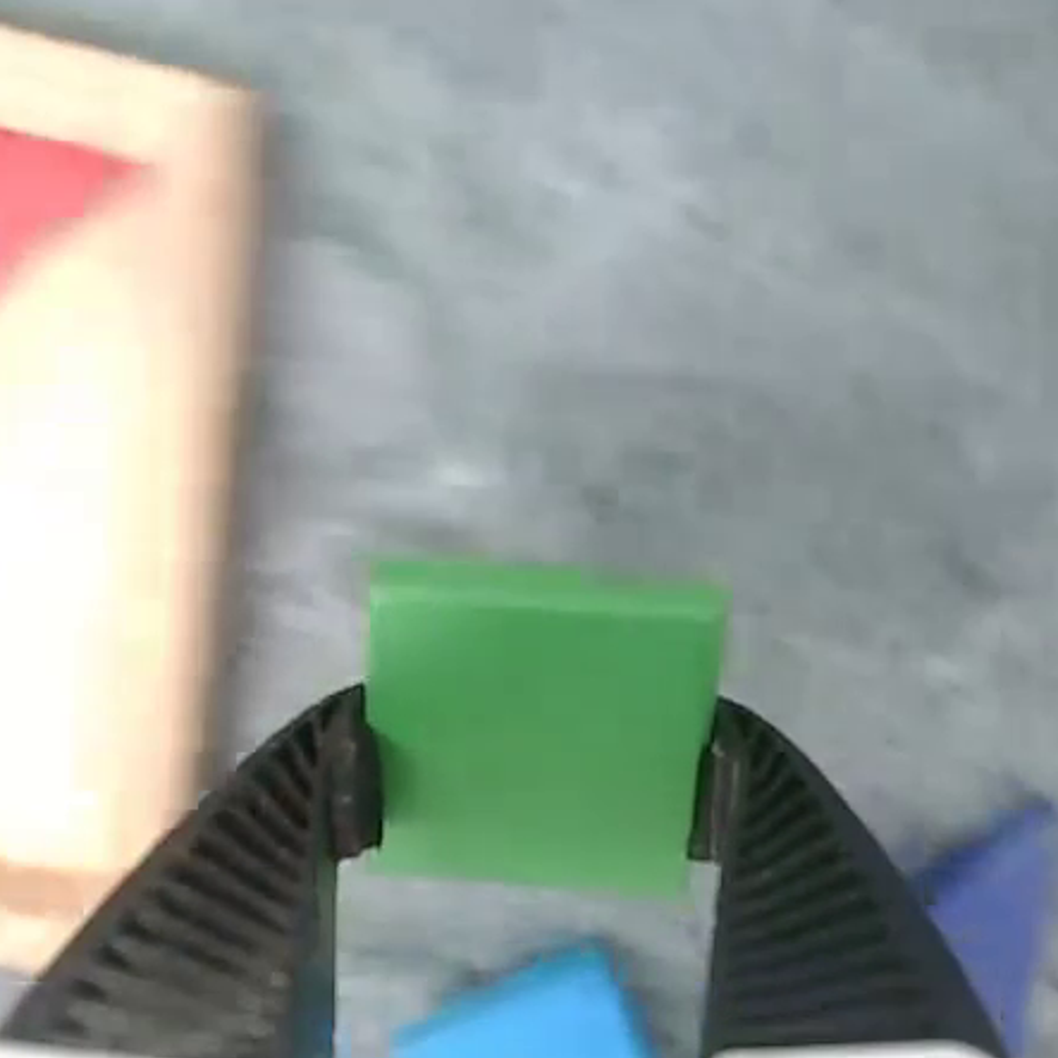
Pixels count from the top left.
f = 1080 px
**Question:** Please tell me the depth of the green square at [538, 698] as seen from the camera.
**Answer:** Around 12.0 cm.

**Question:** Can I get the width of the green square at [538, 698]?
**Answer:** Something like 3.7 cm.

